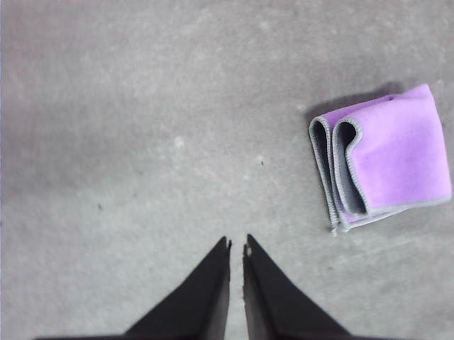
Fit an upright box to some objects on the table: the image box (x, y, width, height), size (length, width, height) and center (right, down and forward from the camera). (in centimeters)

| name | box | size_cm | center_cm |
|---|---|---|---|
| folded purple cloth | [309, 84, 143, 147] | [13.9, 12.0, 4.6] | [16.3, -1.4, 31.4] |

